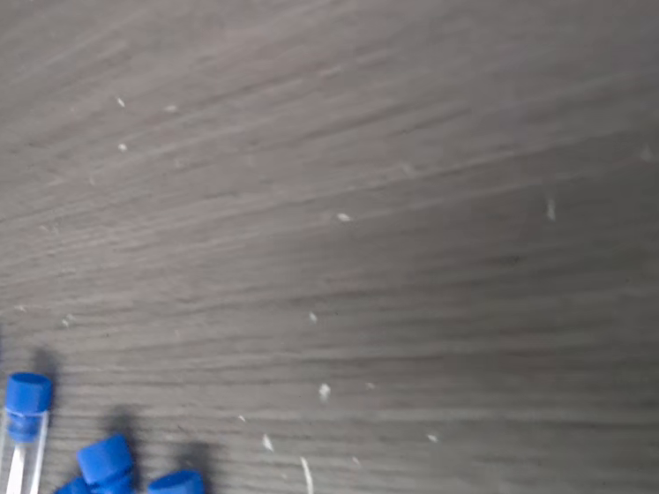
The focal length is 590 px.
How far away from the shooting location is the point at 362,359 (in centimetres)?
15.6

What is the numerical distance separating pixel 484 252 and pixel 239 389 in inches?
2.83

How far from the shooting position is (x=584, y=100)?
0.143 metres

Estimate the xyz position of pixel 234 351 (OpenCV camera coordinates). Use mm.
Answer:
(-28, 28, 169)

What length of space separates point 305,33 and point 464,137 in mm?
51

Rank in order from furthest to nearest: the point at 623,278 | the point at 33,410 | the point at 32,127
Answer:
the point at 32,127
the point at 33,410
the point at 623,278

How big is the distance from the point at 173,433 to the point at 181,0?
0.128 meters

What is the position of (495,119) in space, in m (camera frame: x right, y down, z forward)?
(0.034, -0.026, 0.149)

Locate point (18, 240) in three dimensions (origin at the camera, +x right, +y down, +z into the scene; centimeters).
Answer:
(-12.0, -0.3, 20.9)

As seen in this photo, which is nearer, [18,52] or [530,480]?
[530,480]

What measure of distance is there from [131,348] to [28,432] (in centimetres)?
5.1

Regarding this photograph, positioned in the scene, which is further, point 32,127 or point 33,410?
point 32,127

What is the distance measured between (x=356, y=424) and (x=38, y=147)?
149 millimetres

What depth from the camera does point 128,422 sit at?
18.2 centimetres

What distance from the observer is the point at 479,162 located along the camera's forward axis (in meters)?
0.149

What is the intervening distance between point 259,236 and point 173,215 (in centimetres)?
3.2

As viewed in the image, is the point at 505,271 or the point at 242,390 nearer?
the point at 505,271

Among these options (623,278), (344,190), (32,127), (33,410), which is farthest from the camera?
(32,127)

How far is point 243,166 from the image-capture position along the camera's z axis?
172 millimetres

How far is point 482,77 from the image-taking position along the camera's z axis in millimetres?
150

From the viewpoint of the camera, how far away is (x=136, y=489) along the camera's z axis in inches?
7.04

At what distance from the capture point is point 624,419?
136mm

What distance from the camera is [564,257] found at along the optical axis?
0.142 meters
